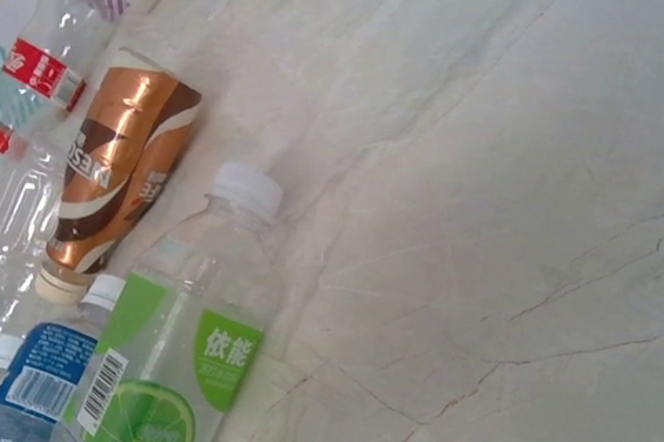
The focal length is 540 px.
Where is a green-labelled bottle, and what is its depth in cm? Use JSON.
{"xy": [174, 375], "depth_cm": 22.1}
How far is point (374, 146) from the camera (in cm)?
25.4
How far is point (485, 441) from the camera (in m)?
0.181
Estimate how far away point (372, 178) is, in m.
0.249
